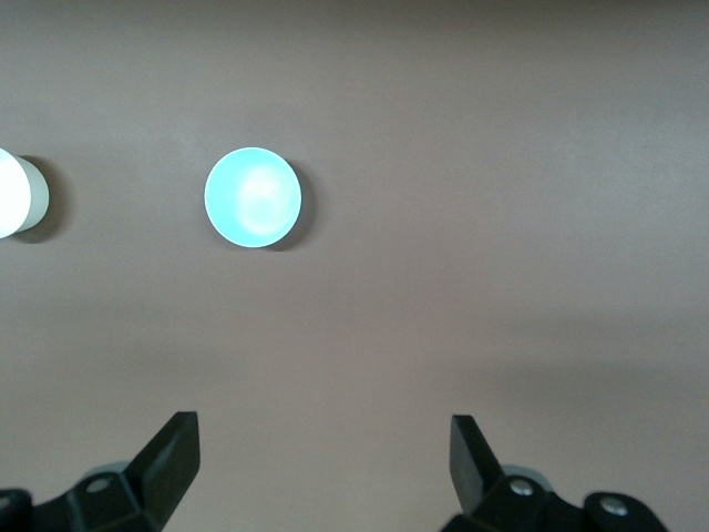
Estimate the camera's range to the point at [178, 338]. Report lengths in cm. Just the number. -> 59.2
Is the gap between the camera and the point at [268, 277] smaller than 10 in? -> No.
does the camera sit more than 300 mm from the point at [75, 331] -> Yes.
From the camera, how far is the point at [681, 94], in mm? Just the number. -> 510
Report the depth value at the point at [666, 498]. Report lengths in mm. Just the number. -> 563
